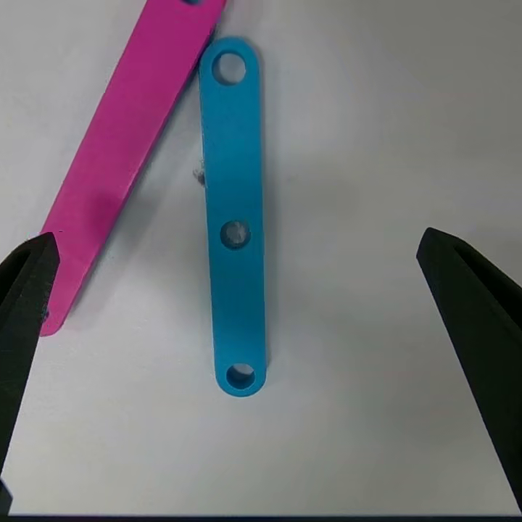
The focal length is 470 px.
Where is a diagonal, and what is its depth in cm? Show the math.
Position in the image: (235, 218)
Edges: (227, 37), (246, 396)
Size in the image = √((246 - 227)² + (396 - 37)²) = 360 px
Physical size ≈ 11.5 cm
Depth = focal length × physical size / size in the image = 470 × 11.5 / 360 = 15.0 cm
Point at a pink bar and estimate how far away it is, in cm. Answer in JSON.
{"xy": [126, 145], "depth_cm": 14.3}
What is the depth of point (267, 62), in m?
0.143
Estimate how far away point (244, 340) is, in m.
0.161
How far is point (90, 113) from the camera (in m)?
0.151
